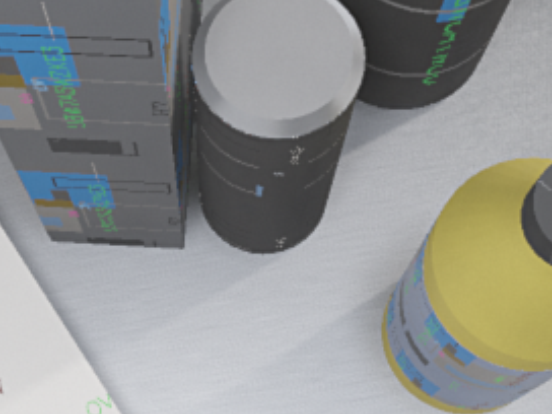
Q1. Distance of the spot at pixel (x=210, y=108) from the lens? Reply in plain English.
A1. That's 34.1 centimetres.

Q2. The spot at pixel (x=70, y=382) is how far from the camera? Reply in plain English.
A2. The spot at pixel (x=70, y=382) sits about 42.0 centimetres away.

Q3. Order the spot at pixel (x=47, y=3) and the spot at pixel (x=439, y=350) by distance to the camera: which is closest? Reply in plain English.
A3. That would be the spot at pixel (x=47, y=3).

Q4. Is it the spot at pixel (x=260, y=218) or the spot at pixel (x=236, y=27) that's closer to the camera? Reply in plain English.
A4. The closer one is the spot at pixel (x=236, y=27).

Q5. I want to know how far the spot at pixel (x=319, y=21) is from the camera. Reply in plain English.
A5. Somewhere near 34.6 centimetres.

